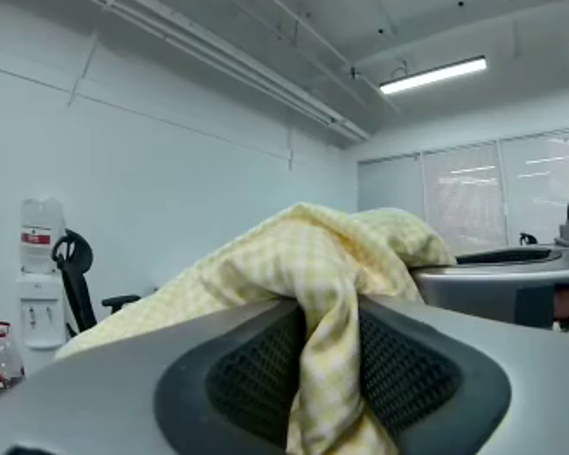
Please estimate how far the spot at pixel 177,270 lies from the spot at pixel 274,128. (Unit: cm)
190.7 centimeters
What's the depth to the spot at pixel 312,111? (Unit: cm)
289.7 centimeters
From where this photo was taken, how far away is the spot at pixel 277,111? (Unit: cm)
303.5 centimeters
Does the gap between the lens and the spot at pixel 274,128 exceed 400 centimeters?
nope
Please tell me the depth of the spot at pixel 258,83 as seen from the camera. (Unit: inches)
91.9 inches
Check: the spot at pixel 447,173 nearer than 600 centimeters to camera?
yep
